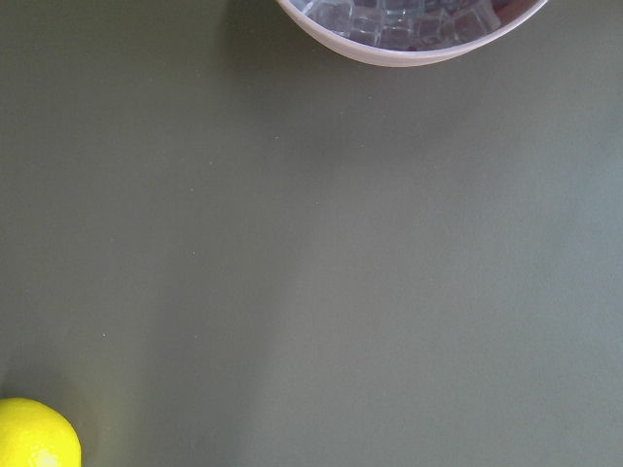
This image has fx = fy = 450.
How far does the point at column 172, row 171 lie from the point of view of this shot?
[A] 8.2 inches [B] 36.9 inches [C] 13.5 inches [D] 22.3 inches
[C]
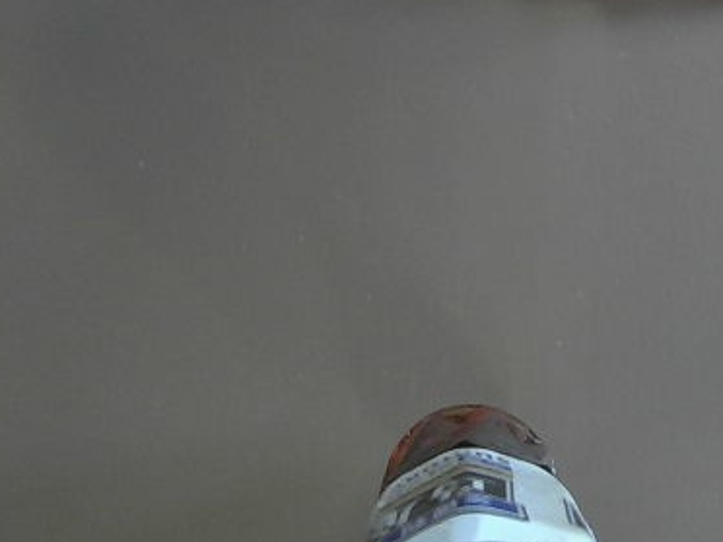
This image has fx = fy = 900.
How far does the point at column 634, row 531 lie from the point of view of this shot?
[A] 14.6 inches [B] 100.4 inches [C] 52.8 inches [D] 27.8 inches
[A]
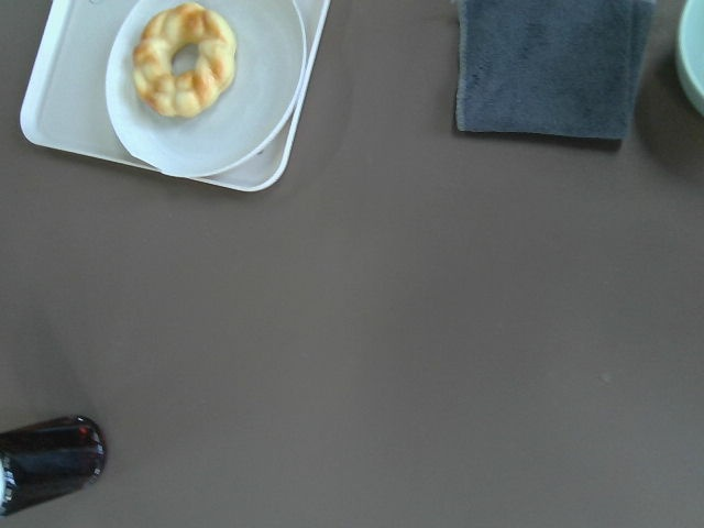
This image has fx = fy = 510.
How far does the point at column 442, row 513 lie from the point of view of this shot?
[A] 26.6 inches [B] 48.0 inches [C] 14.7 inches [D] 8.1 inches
[C]
